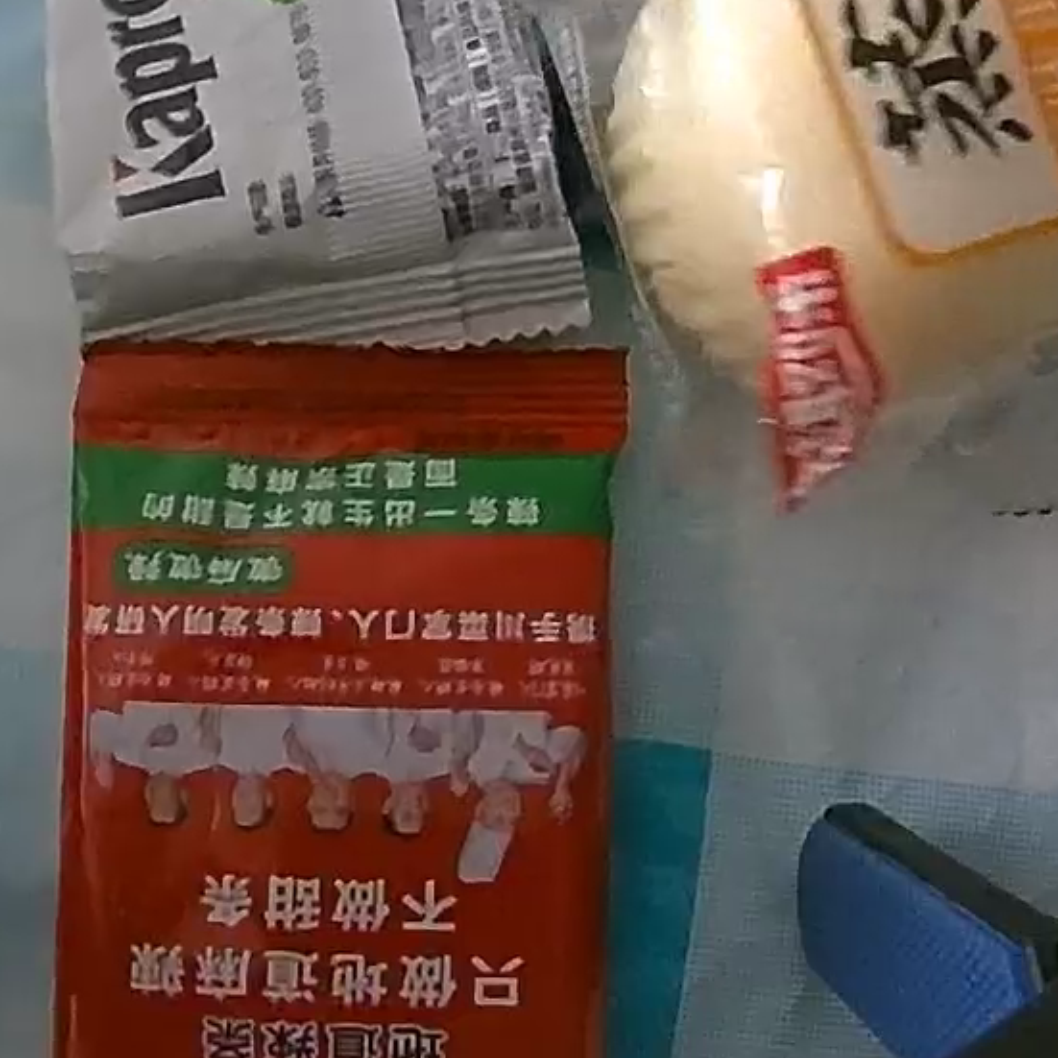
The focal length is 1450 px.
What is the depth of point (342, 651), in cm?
15.1
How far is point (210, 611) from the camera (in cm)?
15.4
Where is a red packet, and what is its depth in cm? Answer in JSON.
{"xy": [340, 569], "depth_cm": 15.4}
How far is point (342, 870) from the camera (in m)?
0.144
